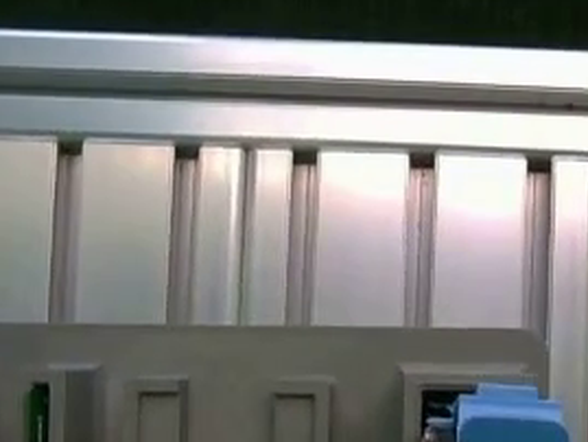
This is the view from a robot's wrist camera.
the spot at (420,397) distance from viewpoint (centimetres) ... 25
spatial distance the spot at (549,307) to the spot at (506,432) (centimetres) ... 16
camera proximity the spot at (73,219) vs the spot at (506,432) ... spot at (506,432)
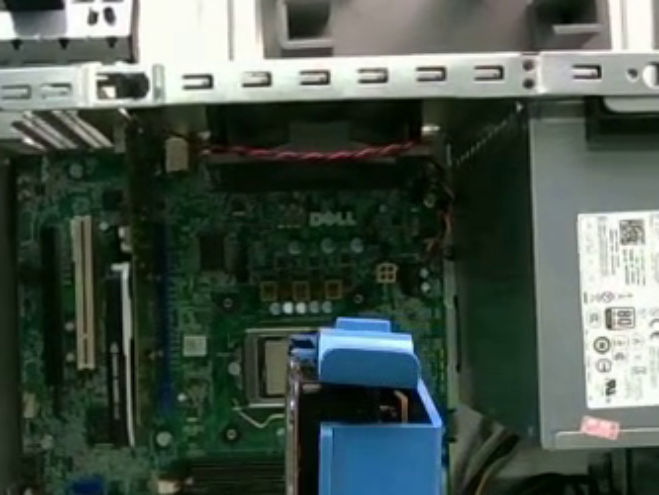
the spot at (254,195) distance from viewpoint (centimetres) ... 45
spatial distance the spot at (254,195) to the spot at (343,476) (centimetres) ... 34
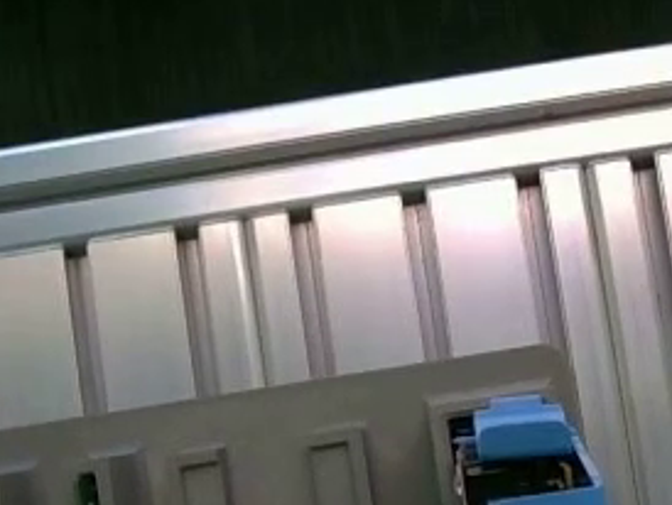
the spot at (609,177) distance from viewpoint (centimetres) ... 33
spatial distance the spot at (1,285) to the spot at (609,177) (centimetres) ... 21
